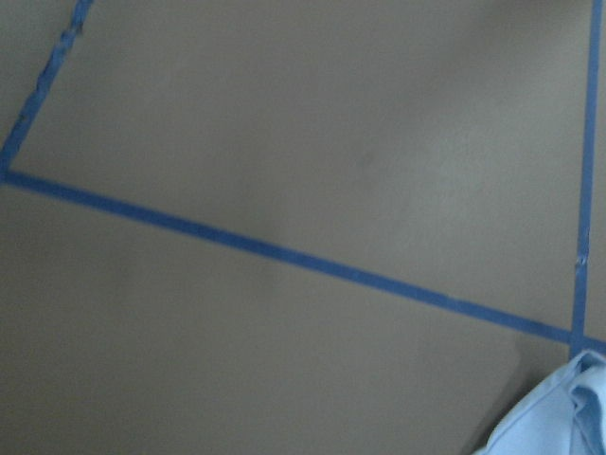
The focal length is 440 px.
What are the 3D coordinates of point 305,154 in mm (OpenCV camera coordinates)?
(1, -53, 308)

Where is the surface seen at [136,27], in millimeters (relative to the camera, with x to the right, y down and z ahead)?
(-117, -142, 310)

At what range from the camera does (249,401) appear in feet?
0.862

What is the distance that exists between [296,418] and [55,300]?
0.160 meters

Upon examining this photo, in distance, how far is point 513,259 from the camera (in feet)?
1.031

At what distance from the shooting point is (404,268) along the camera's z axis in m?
0.298

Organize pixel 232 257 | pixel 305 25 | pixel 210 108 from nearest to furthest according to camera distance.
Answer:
1. pixel 232 257
2. pixel 210 108
3. pixel 305 25

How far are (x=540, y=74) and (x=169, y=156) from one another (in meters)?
0.303

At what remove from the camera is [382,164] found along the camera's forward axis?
0.316 metres

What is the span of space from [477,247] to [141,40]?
0.278 m

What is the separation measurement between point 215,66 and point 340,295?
182 millimetres

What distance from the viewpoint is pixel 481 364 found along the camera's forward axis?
292mm

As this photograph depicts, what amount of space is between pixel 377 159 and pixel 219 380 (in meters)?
0.182

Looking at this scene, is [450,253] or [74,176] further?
[450,253]

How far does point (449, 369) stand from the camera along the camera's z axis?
288 mm

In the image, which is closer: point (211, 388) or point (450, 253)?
point (211, 388)

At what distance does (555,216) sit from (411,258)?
0.123m

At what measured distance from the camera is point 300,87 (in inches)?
12.63

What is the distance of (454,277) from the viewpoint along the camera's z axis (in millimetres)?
302

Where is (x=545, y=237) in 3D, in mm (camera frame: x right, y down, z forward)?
(179, 5, 324)

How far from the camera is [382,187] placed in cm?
31.1

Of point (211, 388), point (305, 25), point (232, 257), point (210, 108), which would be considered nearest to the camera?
point (211, 388)

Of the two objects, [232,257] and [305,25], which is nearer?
[232,257]
